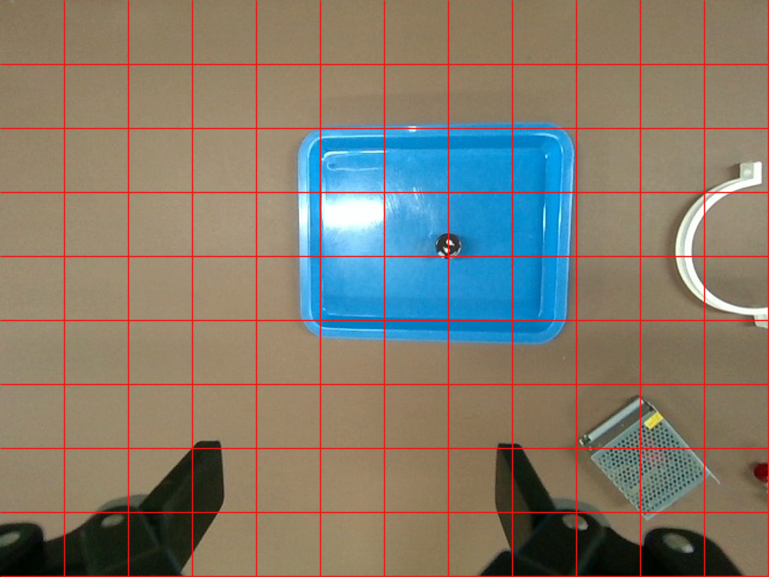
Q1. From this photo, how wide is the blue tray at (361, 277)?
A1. 0.33 m

